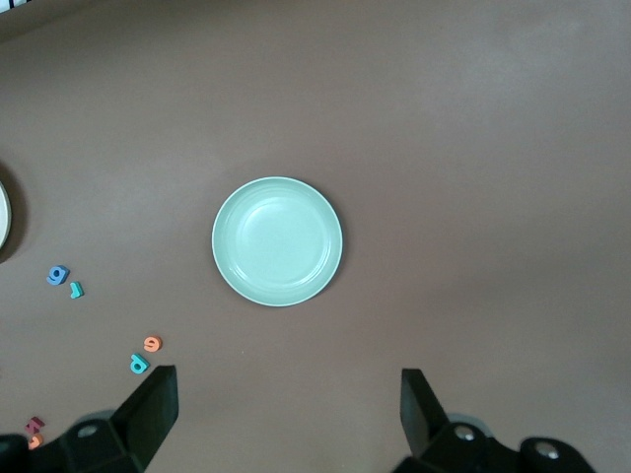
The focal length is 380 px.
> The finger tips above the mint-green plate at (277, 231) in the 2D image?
No.
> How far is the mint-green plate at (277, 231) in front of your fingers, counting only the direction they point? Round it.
It's 17 in.
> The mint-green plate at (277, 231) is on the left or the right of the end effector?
Easy: left.
